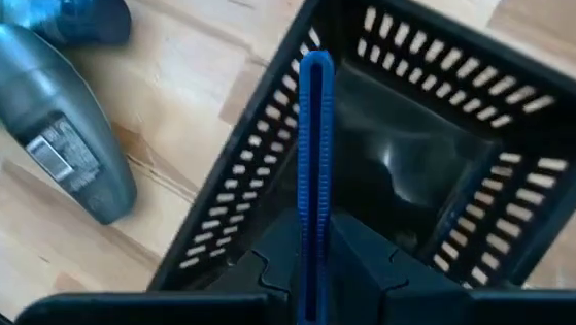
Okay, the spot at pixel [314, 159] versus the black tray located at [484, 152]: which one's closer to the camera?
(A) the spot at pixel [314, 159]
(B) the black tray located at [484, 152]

(A)

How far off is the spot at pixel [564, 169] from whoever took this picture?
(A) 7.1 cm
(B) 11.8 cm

(B)

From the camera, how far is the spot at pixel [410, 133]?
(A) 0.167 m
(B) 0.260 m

(A)

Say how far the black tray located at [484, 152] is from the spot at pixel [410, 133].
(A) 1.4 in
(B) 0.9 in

(A)

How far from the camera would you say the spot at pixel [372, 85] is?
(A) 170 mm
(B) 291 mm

(A)

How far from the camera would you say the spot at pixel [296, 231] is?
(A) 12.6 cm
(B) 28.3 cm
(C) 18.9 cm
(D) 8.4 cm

(D)

